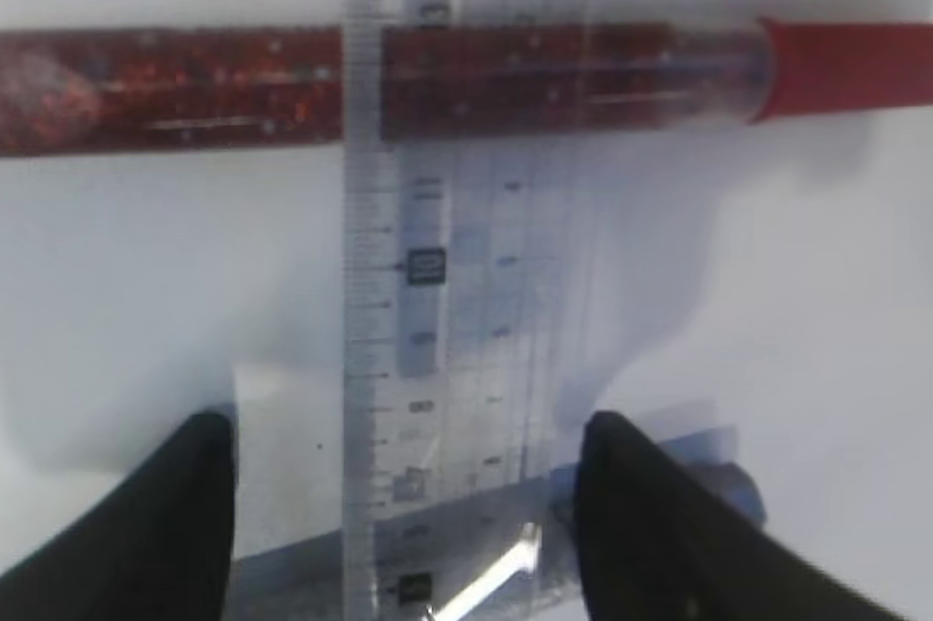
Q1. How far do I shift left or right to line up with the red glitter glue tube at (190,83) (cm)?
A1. left by 2.5 cm

